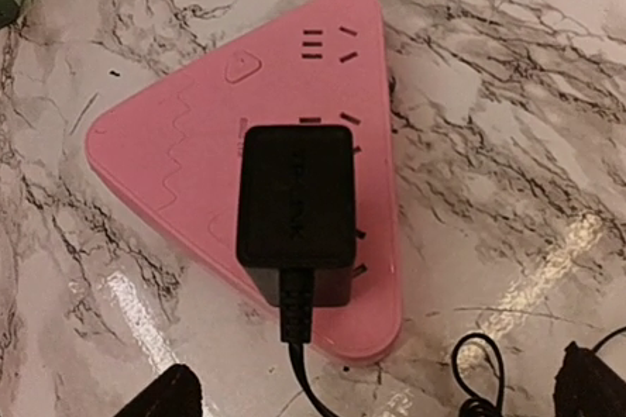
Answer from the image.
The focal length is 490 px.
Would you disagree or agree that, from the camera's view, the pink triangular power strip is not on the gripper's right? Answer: agree
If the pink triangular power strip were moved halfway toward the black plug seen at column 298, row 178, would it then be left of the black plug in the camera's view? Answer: yes
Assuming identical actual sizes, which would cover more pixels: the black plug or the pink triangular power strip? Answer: the black plug
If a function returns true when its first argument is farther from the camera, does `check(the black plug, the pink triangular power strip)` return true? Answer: no
